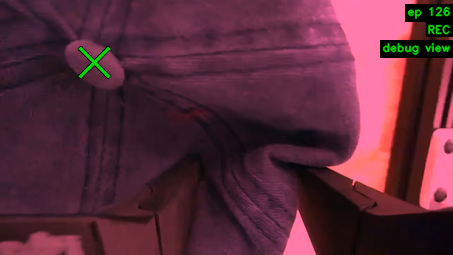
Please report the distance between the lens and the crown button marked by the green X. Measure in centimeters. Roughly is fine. Around 9 centimetres
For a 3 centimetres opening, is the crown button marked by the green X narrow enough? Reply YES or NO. YES
